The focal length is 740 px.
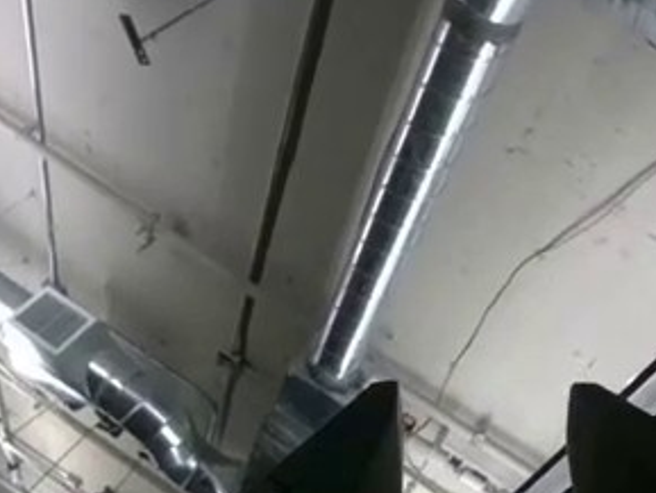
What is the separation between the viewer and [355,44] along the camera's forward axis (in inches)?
92.76

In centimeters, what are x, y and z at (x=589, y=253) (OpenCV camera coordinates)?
(85.6, 2.1, 233.0)

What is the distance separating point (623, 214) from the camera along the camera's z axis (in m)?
2.179

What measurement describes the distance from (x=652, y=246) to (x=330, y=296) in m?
1.355

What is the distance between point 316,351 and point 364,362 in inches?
9.91

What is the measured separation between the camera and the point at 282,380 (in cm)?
366.7

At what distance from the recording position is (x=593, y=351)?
2.551 metres

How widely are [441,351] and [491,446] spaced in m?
0.551

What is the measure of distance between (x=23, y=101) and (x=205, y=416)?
189.8 cm

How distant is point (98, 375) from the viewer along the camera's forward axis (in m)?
3.939

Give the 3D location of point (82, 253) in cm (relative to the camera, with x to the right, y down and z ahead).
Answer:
(-120.8, 4.1, 385.0)

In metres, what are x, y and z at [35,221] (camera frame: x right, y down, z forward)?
(-1.438, -0.117, 3.868)

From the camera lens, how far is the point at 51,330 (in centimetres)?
394.7

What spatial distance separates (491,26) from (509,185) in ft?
2.185

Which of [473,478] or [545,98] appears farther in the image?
[473,478]

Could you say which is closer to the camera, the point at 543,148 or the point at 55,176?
the point at 543,148

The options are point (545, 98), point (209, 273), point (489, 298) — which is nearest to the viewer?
point (545, 98)

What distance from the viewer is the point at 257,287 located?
3.321m

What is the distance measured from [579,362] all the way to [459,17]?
1.408m

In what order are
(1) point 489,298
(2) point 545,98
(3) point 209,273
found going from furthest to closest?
(3) point 209,273, (1) point 489,298, (2) point 545,98

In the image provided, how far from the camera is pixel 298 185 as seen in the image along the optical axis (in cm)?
282.5

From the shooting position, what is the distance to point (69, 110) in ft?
10.661

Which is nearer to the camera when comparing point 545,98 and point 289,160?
point 545,98
